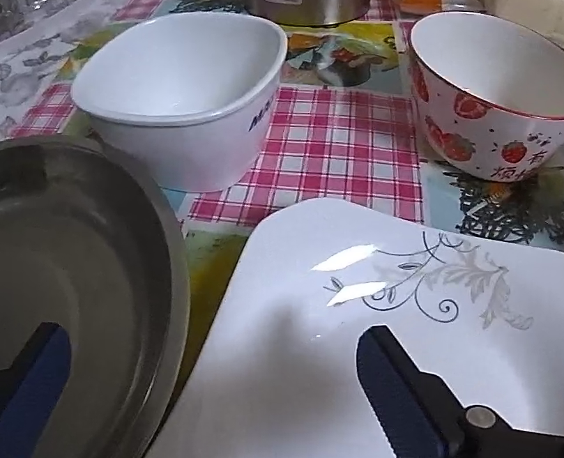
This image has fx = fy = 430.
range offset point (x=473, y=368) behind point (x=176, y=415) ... 29 millimetres
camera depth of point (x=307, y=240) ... 175 millimetres
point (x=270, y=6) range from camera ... 343 millimetres
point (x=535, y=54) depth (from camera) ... 224 millimetres
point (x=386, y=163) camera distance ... 238 millimetres
